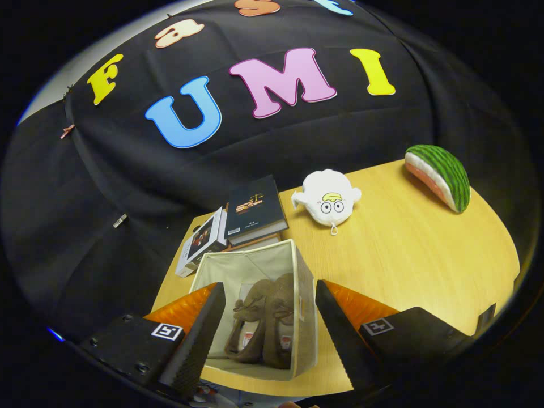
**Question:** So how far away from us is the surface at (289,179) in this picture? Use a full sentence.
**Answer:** In this image, the depth of the surface at (289,179) is roughly 84.2 centimeters.

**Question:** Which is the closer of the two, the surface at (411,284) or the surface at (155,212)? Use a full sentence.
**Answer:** From the camera's viewpoint, the closer of the surface at (411,284) and the surface at (155,212) is the surface at (411,284).

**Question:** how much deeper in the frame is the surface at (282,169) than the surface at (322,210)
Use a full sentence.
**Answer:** The extra depth of the surface at (282,169) over the surface at (322,210) is 32.4 centimeters.

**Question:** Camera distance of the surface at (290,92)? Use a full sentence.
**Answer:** Measured from the camera, the surface at (290,92) is 59.3 centimeters away.

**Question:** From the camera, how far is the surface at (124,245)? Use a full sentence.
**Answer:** Measured from the camera, the surface at (124,245) is 76.3 centimeters away.

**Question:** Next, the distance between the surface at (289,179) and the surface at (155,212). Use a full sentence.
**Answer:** The distance separating the surface at (289,179) and the surface at (155,212) is roughly 75.7 centimeters.

